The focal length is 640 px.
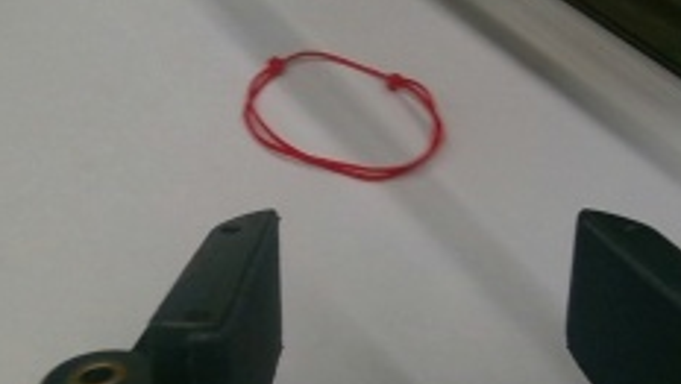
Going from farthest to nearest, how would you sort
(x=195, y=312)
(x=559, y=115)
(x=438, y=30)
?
(x=438, y=30)
(x=559, y=115)
(x=195, y=312)

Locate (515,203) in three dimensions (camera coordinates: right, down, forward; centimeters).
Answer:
(4.6, 0.3, 16.6)

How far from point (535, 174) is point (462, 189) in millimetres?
22

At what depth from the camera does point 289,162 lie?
0.173 m

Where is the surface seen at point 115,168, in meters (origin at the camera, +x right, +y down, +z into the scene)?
(-0.058, -0.006, 0.169)

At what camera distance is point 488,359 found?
0.135 metres

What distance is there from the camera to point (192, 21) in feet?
0.708

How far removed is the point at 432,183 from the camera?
0.558ft

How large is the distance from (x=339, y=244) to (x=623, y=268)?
0.272 feet

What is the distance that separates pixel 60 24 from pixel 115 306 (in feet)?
0.373

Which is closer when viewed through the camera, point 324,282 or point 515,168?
point 324,282

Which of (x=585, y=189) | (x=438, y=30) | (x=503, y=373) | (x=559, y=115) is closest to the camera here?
(x=503, y=373)

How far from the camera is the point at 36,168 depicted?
0.169 metres

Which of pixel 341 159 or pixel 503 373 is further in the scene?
pixel 341 159

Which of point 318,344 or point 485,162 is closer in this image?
point 318,344

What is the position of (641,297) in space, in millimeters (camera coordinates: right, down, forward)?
(37, 13, 76)

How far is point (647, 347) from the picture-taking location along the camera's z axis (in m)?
0.075

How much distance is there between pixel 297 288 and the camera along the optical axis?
0.146 metres

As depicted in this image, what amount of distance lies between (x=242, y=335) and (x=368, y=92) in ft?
0.433

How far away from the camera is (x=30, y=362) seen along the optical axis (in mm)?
132

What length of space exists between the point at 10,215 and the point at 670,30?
20.0cm

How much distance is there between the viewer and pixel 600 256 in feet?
0.282

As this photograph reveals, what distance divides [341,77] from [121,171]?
71 millimetres
